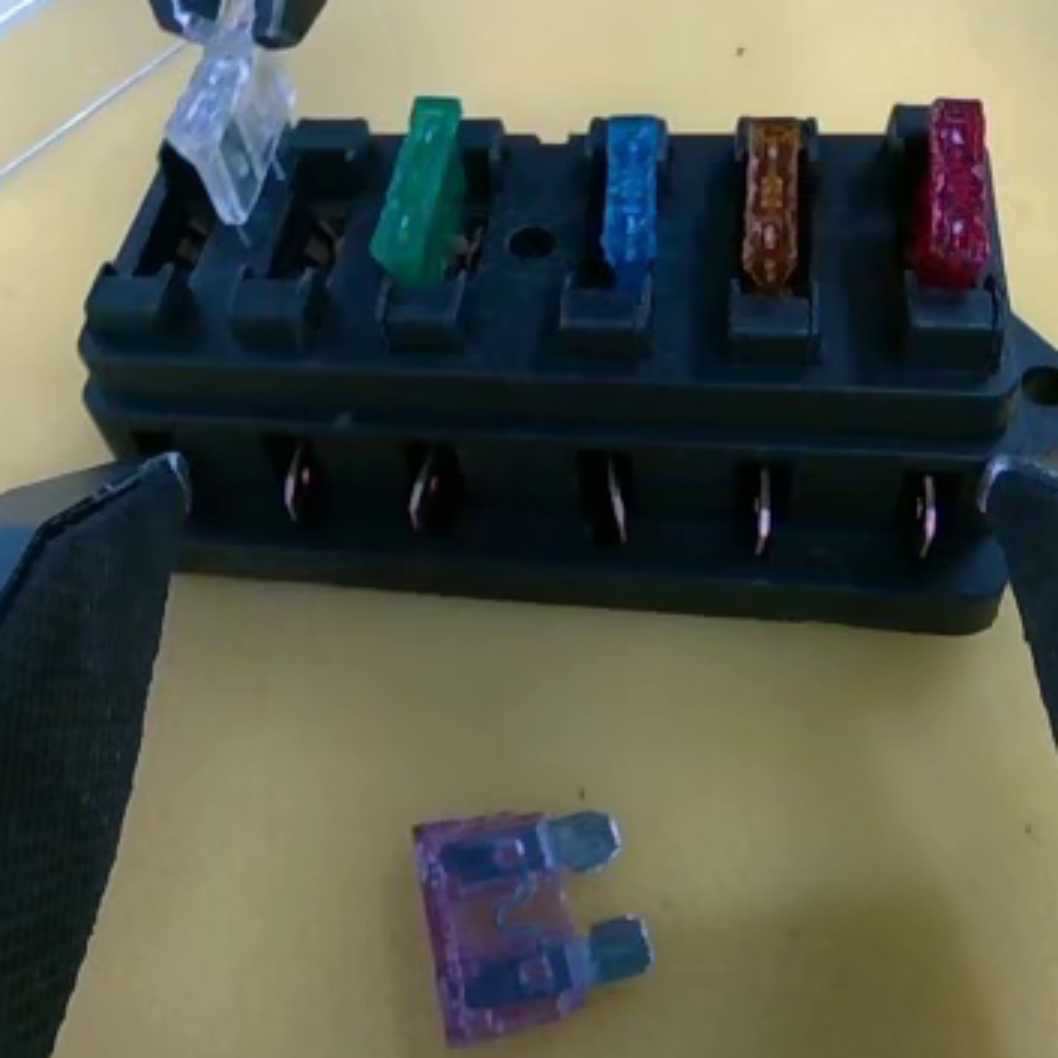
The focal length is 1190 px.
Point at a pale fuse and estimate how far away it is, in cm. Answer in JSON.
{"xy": [229, 133], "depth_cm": 10.5}
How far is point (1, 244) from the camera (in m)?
0.17
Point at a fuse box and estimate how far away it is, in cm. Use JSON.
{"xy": [555, 406], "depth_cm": 11.3}
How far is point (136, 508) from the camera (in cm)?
9.4
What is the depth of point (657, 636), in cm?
12.4
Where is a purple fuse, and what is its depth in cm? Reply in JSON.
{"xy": [526, 918], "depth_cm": 10.3}
